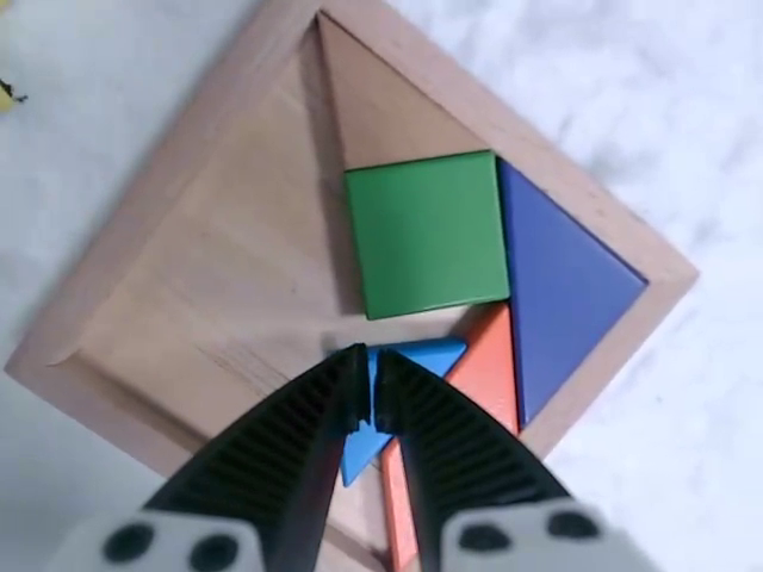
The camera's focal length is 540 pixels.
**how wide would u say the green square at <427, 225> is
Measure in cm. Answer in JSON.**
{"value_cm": 3.4}

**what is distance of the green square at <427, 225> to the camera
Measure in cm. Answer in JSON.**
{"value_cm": 12.3}

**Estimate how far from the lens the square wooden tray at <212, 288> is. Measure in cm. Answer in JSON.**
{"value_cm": 13.1}

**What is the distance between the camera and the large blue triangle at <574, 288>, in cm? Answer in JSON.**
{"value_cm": 12.9}

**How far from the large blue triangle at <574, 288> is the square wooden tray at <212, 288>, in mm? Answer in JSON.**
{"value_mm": 87}

